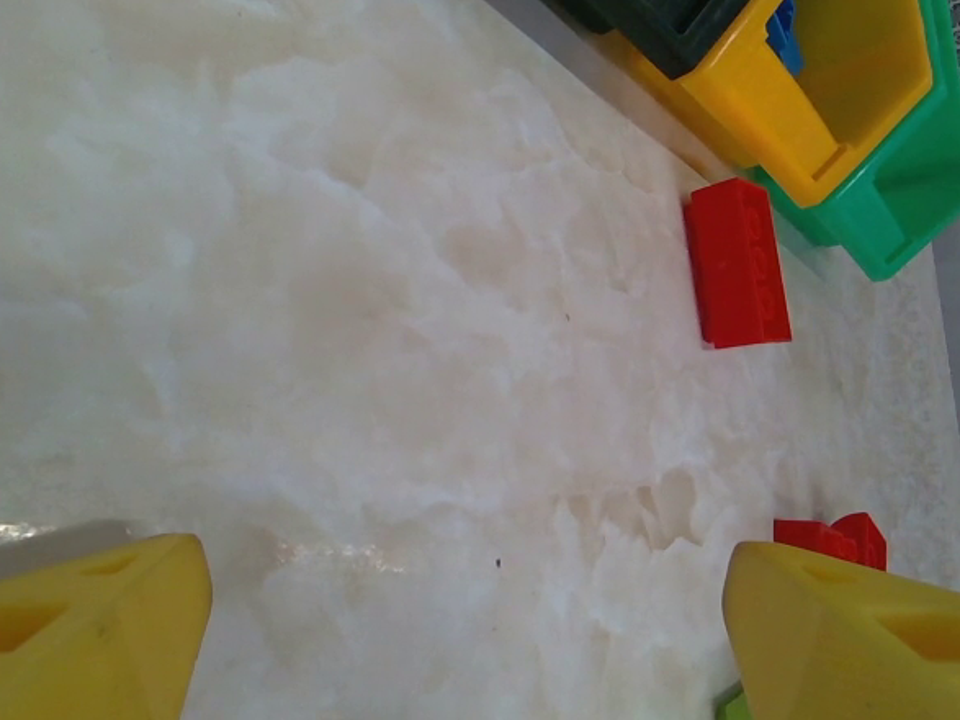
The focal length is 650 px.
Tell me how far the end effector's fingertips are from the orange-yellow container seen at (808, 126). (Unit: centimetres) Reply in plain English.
24.3 cm.
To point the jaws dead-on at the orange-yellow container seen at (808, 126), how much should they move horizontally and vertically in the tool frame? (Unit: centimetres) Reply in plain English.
Shift 13.6 cm to the right and 3.5 cm up.
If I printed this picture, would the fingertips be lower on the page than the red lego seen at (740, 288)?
Yes.
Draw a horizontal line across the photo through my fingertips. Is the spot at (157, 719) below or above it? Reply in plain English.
The spot at (157, 719) appears below the fingertips in the photo.
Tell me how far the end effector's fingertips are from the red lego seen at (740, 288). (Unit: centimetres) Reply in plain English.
19.0 cm.
